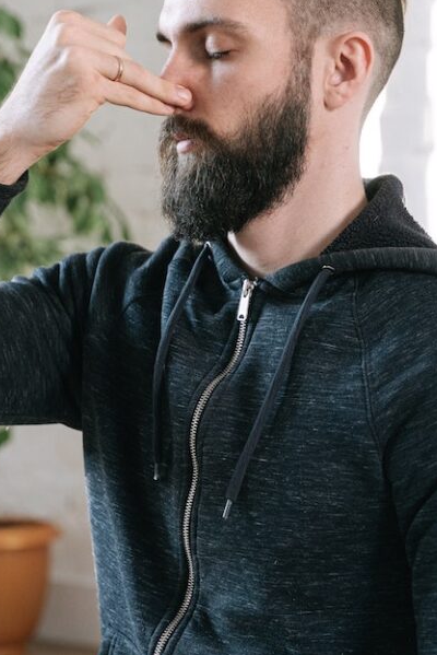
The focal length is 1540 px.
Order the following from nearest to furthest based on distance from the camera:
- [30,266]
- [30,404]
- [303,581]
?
[303,581] → [30,404] → [30,266]

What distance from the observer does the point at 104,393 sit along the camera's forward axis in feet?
5.34

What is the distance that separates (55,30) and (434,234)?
2061 millimetres

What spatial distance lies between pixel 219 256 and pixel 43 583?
2.59 meters

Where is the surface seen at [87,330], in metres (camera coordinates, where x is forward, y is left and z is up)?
(1.68, 0.14, 0.00)

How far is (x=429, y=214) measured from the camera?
134 inches

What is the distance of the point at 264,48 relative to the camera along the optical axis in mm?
1518

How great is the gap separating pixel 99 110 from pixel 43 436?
2.98 feet

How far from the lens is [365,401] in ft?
4.56

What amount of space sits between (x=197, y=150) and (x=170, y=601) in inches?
17.4

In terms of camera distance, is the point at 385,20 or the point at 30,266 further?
the point at 30,266

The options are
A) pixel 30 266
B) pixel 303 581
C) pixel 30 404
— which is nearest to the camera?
pixel 303 581

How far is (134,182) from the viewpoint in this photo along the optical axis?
4072 mm

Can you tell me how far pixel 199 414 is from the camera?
1501mm

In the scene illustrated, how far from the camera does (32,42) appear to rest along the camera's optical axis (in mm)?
4348

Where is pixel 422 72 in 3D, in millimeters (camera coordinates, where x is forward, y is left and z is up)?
(3394, -441, 550)

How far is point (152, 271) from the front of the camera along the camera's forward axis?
66.0 inches

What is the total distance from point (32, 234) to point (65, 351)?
214 centimetres

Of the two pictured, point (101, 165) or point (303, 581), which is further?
point (101, 165)

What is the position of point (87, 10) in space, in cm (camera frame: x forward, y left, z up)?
(419, 35, 85)

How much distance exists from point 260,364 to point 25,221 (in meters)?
2.22

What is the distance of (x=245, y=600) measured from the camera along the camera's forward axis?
4.66 ft

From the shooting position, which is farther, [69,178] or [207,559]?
[69,178]
